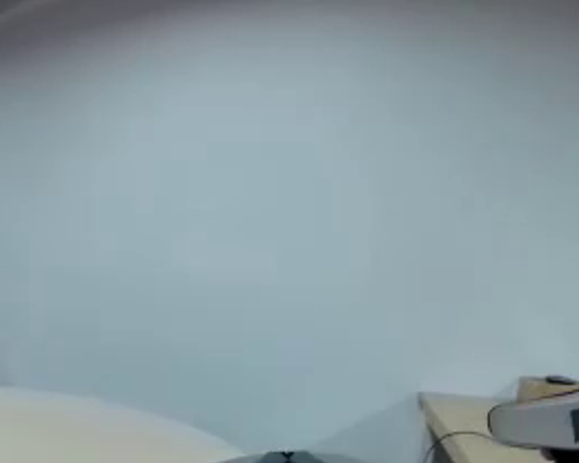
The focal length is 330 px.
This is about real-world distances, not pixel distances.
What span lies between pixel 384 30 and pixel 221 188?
0.905 m

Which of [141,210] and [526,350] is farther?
[141,210]

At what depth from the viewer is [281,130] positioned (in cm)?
126.0

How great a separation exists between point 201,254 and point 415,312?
787mm

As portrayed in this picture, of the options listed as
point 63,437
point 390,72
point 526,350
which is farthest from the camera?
point 390,72

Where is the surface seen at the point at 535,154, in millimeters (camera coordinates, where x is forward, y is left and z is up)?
(1116, -907, 317)

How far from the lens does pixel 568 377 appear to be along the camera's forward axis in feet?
3.101

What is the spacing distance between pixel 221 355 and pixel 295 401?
1.030 ft

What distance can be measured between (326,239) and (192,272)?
50.2 cm

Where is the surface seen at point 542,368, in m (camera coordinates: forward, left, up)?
(0.971, -0.909, -0.450)

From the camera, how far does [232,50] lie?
1.353m

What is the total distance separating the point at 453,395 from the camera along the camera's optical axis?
0.998 meters

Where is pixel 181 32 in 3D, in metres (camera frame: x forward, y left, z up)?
(1.411, 0.468, 0.906)

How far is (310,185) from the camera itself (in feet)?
3.961

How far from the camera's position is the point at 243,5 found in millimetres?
1389

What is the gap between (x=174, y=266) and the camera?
1.222 m

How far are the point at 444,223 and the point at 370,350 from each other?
0.507 meters

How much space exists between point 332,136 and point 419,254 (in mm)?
520

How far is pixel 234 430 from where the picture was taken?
3.517ft

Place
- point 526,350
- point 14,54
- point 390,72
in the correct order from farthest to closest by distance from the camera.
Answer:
1. point 14,54
2. point 390,72
3. point 526,350

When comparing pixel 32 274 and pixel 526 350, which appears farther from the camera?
pixel 32 274

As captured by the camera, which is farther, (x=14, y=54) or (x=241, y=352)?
(x=14, y=54)

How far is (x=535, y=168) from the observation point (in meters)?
1.107
